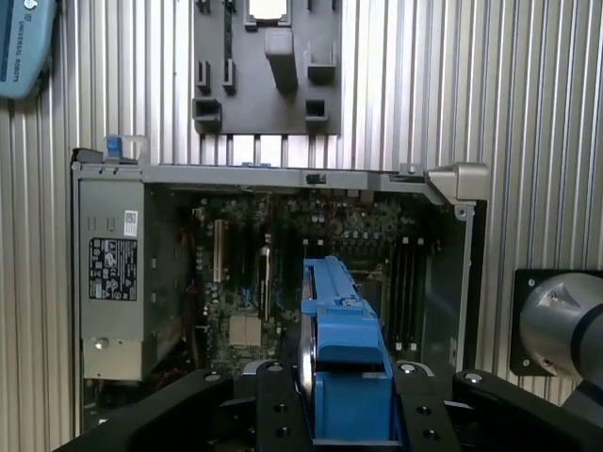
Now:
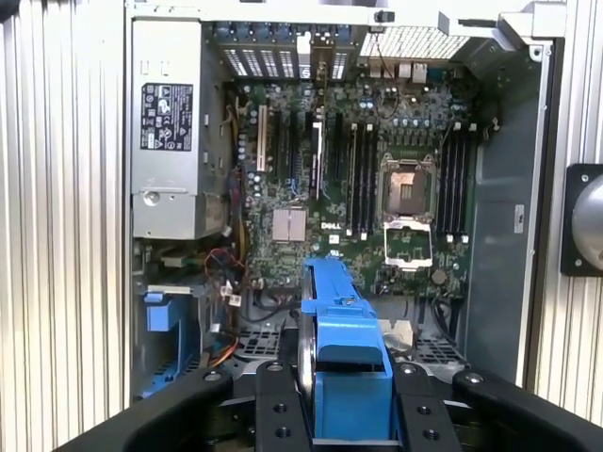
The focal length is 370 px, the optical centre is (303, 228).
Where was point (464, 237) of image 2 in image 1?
[413, 345]
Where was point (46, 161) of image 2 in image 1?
[15, 263]
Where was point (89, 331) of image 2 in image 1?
[56, 424]
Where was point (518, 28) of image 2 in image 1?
[444, 190]
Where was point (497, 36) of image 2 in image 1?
[427, 191]
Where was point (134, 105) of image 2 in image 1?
[81, 259]
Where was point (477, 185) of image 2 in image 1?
[425, 294]
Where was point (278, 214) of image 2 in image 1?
[235, 320]
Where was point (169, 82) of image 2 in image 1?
[114, 237]
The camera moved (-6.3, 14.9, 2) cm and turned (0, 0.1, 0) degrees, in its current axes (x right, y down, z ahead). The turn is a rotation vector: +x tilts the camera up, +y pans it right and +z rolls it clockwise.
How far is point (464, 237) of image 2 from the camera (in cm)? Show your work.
In image 1: (413, 345)
Lens distortion: small
With the camera's turn undone = (413, 345) rotated by (0, -0.1, 0) degrees = (412, 345)
Shift in y = 345 - 237 = 108 px
Pixels from centre = 345 - 228 = 117 px
Depth = (focal length * move down - pixels from centre * move ahead) / shift = (370 * 14.9 - 117 * 2) / 108 = (5513 - 234) / 108 = 5279 / 108 = 48.9 cm
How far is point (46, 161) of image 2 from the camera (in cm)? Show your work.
In image 1: (15, 263)
Lens distortion: small
With the camera's turn undone = (15, 263) rotated by (0, -0.1, 0) degrees = (14, 263)
Shift in y = 263 - 161 = 102 px
Pixels from centre = 263 - 228 = 35 px
Depth = (focal length * move down - pixels from centre * move ahead) / shift = (370 * 14.9 - 35 * 2) / 102 = (5513 - 70) / 102 = 5443 / 102 = 53.4 cm
